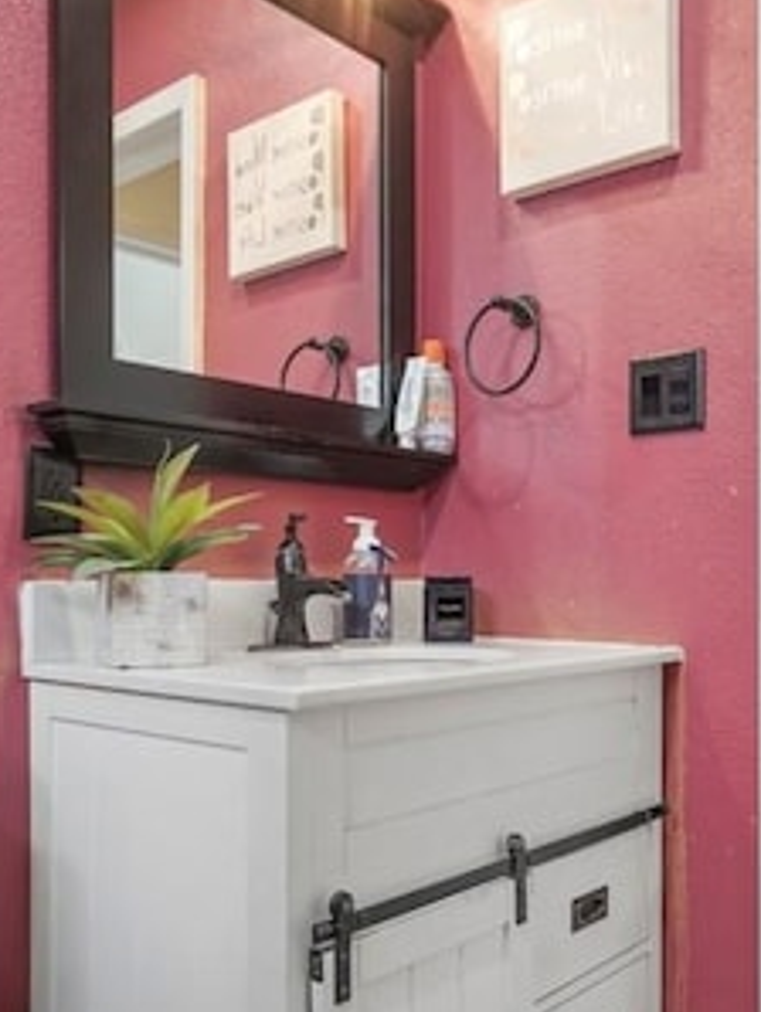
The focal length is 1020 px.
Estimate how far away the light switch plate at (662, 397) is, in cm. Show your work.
Edges: (667, 353), (667, 434)
True size ≈ 12.1 cm
Size in pixels = 434 − 353 = 81 px
Depth = focal length × true size / size in pixels = 1020 × 12.1 / 81 = 152.4 cm
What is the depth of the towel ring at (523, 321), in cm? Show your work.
Edges: (501, 294), (501, 398)
True size ≈ 17.5 cm
Size in pixels = 398 − 294 = 104 px
Depth = focal length × true size / size in pixels = 1020 × 17.5 / 104 = 171.6 cm
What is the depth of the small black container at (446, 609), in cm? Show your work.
Edges: (449, 575), (449, 644)
True size ≈ 11.4 cm
Size in pixels = 644 − 575 = 69 px
Depth = focal length × true size / size in pixels = 1020 × 11.4 / 69 = 168.5 cm
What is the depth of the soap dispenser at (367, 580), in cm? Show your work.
Edges: (367, 518), (366, 641)
True size ≈ 20.0 cm
Size in pixels = √((367 − 366)² + (641 − 518)²) = 123 px
Depth = focal length × true size / size in pixels = 1020 × 20.0 / 123 = 165.9 cm
